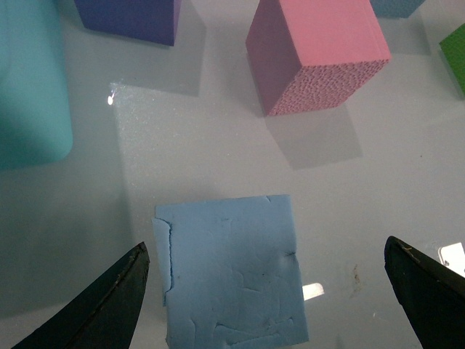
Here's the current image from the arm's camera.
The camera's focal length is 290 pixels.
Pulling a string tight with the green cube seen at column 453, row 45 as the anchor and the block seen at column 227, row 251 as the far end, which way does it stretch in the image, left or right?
Left.
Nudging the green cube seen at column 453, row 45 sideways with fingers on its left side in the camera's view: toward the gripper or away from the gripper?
Away from the gripper.
